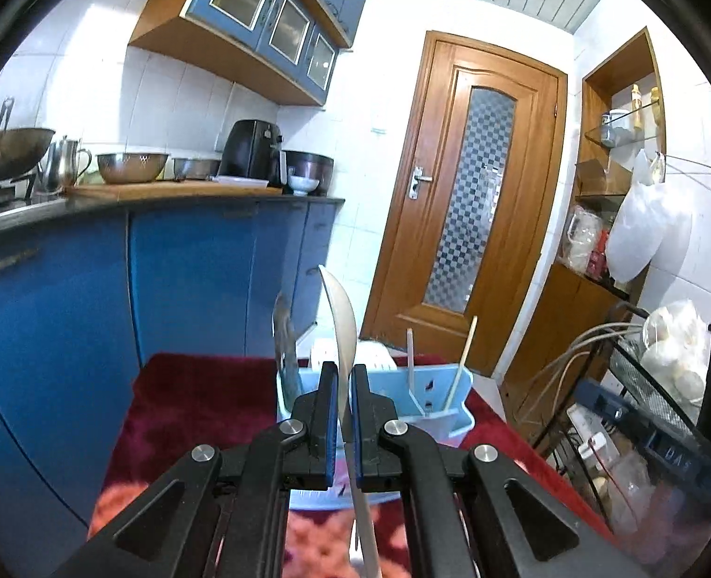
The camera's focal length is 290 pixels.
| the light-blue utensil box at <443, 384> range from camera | 0.292 metres |
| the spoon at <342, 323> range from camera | 0.116 metres |
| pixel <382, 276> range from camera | 1.641 metres |
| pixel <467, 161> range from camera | 1.359 metres |
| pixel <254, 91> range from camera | 1.213 metres |
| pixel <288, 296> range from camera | 1.296 metres |
